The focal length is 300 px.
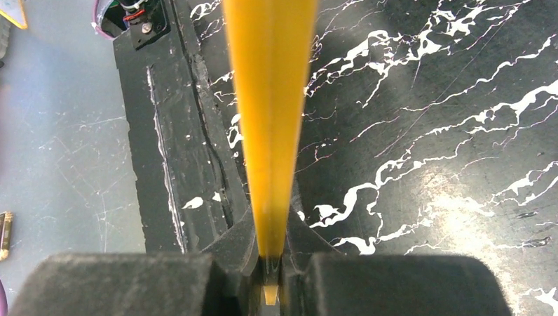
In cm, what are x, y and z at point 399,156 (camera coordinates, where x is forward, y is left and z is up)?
(29.3, -11.6, 0.2)

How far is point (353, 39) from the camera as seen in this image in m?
0.344

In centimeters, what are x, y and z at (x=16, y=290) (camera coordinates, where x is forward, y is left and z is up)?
(45.4, 40.3, -20.3)

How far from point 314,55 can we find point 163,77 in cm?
23.0

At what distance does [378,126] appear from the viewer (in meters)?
0.309

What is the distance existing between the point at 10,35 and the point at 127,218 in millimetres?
590

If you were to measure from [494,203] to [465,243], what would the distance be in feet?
0.137

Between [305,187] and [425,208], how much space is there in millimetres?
116

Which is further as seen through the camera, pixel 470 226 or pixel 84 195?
pixel 84 195

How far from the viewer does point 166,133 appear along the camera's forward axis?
41.6cm

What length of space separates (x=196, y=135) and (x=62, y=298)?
1.242 ft

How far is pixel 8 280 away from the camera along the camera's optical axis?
1.529 ft

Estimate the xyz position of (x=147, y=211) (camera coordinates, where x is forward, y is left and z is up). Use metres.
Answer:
(0.393, 0.172, -0.070)

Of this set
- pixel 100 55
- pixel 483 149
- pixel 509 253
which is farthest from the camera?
pixel 100 55

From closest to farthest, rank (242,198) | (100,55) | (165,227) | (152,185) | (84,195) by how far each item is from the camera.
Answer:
(242,198)
(165,227)
(152,185)
(84,195)
(100,55)

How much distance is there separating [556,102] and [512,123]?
0.035m

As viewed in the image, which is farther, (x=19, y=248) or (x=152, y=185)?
(x=19, y=248)

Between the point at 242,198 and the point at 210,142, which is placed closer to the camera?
the point at 242,198

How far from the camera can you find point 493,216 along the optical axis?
0.253 m

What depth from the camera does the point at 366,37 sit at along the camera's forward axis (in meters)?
0.339

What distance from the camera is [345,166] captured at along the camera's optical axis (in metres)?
0.311

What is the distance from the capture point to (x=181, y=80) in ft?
1.414

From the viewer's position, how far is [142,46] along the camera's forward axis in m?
0.481
